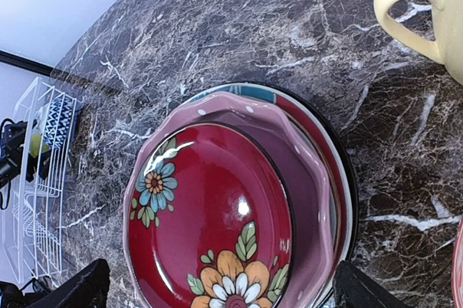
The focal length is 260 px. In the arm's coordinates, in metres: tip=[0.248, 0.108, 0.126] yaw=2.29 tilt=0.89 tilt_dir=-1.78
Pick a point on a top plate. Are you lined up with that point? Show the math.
Top plate: pixel (200, 196)
Going straight down, the gripper lands at: (277, 257)
Error right in the image ≈ -0.066 m
Error up in the image ≈ 0.037 m
Image right, in the arm's axes = (cos(yaw), sin(yaw)) = (cos(2.29), sin(2.29)) = (-0.659, 0.752)
Image up, in the arm's axes = (-sin(yaw), cos(yaw)) = (-0.752, -0.659)
Move = error right × image right + error up × image up = -0.066 × (-0.659, 0.752) + 0.037 × (-0.752, -0.659) = (0.016, -0.074) m
New position = tip + move = (0.248, 0.108) + (0.016, -0.074) = (0.264, 0.034) m
Length of the move = √(0.016² + (-0.074)²) = 0.076 m
Lined up (within 0.02 m)? 0.076 ≥ 0.02, so no
